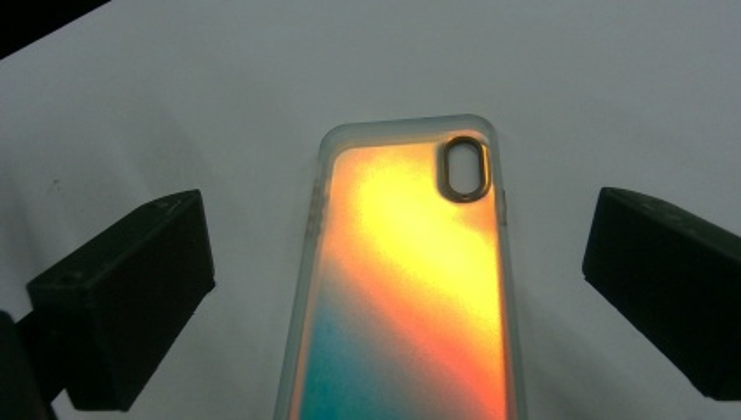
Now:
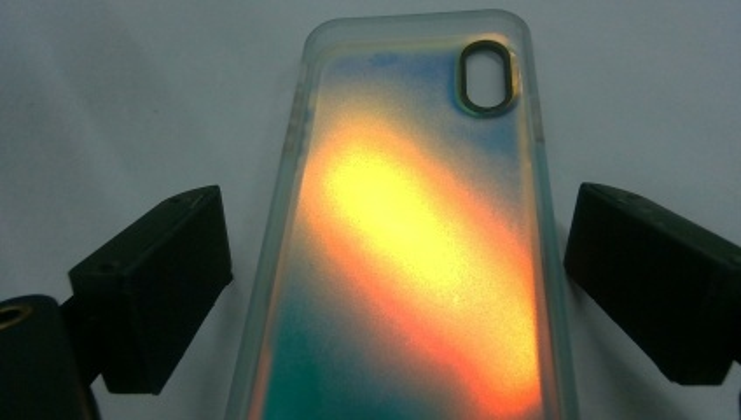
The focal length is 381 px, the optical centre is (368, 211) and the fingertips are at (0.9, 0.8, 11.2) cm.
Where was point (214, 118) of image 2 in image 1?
[249, 205]
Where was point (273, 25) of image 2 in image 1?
[295, 126]
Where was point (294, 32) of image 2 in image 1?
[312, 132]
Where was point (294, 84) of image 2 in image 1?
[312, 180]
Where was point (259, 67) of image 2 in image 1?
[284, 162]
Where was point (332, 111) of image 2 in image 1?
[343, 197]
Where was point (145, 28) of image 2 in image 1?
[194, 128]
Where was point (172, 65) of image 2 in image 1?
[216, 160]
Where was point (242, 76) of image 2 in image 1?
[271, 169]
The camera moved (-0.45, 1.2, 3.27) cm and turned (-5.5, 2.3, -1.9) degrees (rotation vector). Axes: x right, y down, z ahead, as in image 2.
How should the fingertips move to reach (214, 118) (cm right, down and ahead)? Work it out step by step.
In image 1: (249, 205)
Lens distortion: small
Without the rotation = (249, 205) rotated by (5.5, -2.3, 1.9) degrees = (232, 164)
Shift in y = 164 - 118 = 46 px
Pixels from centre = 164 - 211 = -47 px
Depth = (focal length · move down - pixels from centre · move ahead) / shift = (381 · 1.2 - (-47) · 3.27) / 46 = (457.2 - (-153.69)) / 46 = 610.89 / 46 = 13.3 cm
Right of the camera = (x - centre x) · depth / focal length = (214 - 368) · 13.3 / 381 = -5.4 cm
Down from the camera = (y - centre y) · depth / focal length = (118 - 211) · 13.3 / 381 = -3.2 cm
From the fingertips = (right, down, depth) - fingertips = (-5.4, -3.2, 13.3) - (0.9, 0.8, 11.2) = (-6.3, -4.0, 2.1) cm
Would the fingertips close on that exact spot? no
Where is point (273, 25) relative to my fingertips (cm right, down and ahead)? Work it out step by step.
In image 1: (295, 126)
Lens distortion: small
Without the rotation = (295, 126) rotated by (5.5, -2.3, 1.9) degrees = (280, 83)
Shift in y = 83 - 25 = 58 px
Pixels from centre = 83 - 211 = -128 px
Depth = (focal length · move down - pixels from centre · move ahead) / shift = (381 · 1.2 - (-128) · 3.27) / 58 = (457.2 - (-418.56)) / 58 = 875.76 / 58 = 15.1 cm
Right of the camera = (x - centre x) · depth / focal length = (273 - 368) · 15.1 / 381 = -3.8 cm
Down from the camera = (y - centre y) · depth / focal length = (25 - 211) · 15.1 / 381 = -7.4 cm
From the fingertips = (right, down, depth) - fingertips = (-3.8, -7.4, 15.1) - (0.9, 0.8, 11.2) = (-4.7, -8.2, 3.9) cm
Would the fingertips close on that exact spot? no
